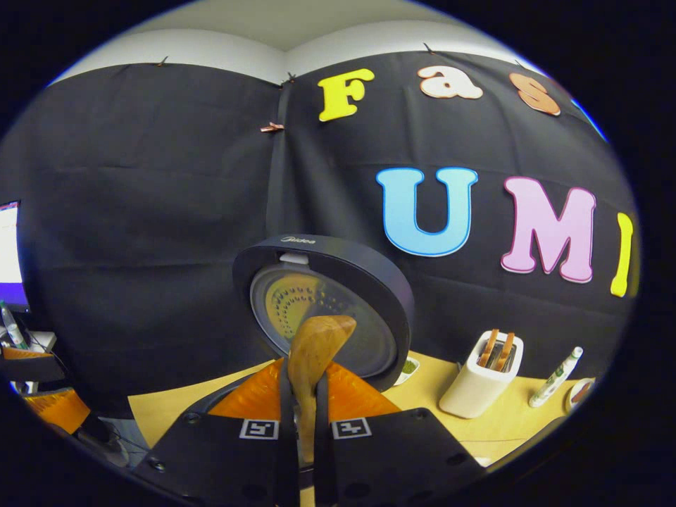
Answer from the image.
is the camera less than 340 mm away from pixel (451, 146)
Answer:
no
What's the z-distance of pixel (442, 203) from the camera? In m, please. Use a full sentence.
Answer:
Pixel (442, 203) is at a depth of 0.640 m.
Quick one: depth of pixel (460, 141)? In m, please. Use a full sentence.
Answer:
The camera sees pixel (460, 141) at a depth of 0.570 m.
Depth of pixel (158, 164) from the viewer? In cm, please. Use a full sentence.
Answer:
In camera coordinates, pixel (158, 164) has a depth of 52.6 cm.
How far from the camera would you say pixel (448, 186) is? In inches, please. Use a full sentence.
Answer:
Measured from the camera, pixel (448, 186) is 24.5 in away.
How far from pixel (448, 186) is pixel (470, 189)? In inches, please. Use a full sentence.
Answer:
Measured in 3D, the distance from pixel (470, 189) to pixel (448, 186) is 2.8 in.
